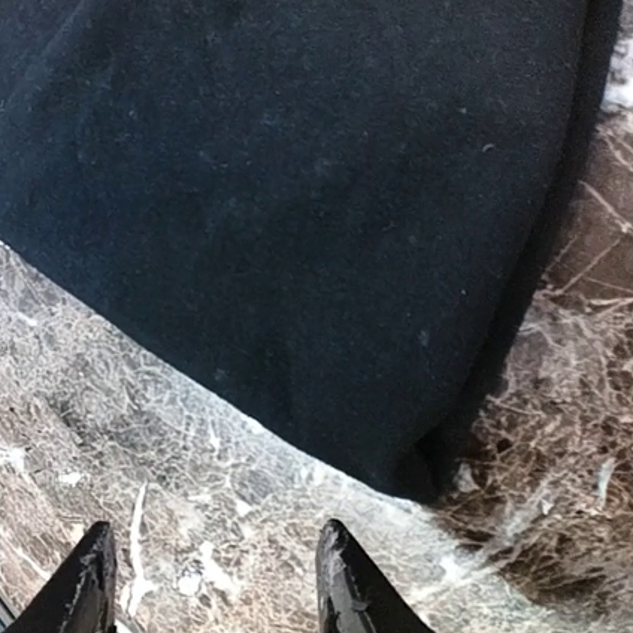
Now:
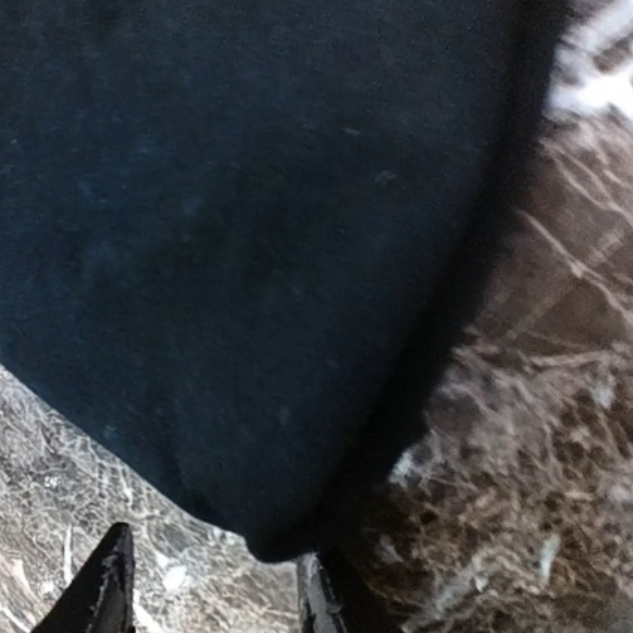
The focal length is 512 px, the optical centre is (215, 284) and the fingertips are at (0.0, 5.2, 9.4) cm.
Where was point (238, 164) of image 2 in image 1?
[366, 133]
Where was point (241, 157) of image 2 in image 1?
[368, 128]
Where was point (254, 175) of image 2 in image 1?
[380, 142]
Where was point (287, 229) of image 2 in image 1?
[403, 185]
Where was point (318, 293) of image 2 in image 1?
[436, 240]
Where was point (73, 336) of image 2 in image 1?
[187, 287]
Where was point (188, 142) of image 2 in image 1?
[313, 116]
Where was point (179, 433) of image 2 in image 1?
[290, 373]
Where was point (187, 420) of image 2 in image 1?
[299, 360]
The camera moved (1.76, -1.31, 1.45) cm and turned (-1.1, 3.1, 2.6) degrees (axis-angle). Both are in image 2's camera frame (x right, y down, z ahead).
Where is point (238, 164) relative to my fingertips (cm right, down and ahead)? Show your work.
In image 1: (366, 133)
Lens distortion: too large to triangulate
Depth by eye ≈ 8.0 cm
Right of the camera = (x − centre x) × depth / focal length = (238 − 215) × 8.0 / 512 = 0.4 cm
Down from the camera = (y − centre y) × depth / focal length = (164 − 284) × 8.0 / 512 = -1.9 cm
From the fingertips = (right, down, depth) − fingertips = (0.4, -1.9, 8.0) − (0.0, 5.2, 9.4) = (0.4, -7.1, -1.4) cm
Between the fingers? no
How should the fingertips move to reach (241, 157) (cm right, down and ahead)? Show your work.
In image 1: (368, 128)
Lens distortion: too large to triangulate
Depth by eye ≈ 8.0 cm
Right of the camera = (x − centre x) × depth / focal length = (241 − 215) × 8.0 / 512 = 0.4 cm
Down from the camera = (y − centre y) × depth / focal length = (157 − 284) × 8.0 / 512 = -2.0 cm
From the fingertips = (right, down, depth) − fingertips = (0.4, -2.0, 8.0) − (0.0, 5.2, 9.4) = (0.4, -7.2, -1.4) cm
Between the fingers? no
